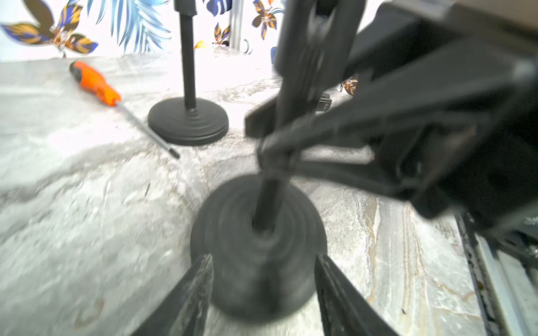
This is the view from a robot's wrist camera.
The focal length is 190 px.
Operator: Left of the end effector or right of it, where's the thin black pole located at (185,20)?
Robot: Left
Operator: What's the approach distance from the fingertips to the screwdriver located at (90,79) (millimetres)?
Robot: 233 mm
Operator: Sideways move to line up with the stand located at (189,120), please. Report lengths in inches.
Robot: Left by 4.1 in
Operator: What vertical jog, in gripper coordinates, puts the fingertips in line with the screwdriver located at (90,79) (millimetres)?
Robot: Up by 60 mm
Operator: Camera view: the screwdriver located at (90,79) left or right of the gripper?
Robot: Left
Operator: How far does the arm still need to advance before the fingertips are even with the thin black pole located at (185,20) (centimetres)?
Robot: 18.5 cm
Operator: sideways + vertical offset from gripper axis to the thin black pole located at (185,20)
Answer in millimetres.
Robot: Left by 86 mm / up by 122 mm
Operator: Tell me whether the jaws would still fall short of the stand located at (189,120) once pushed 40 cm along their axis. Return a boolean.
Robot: False
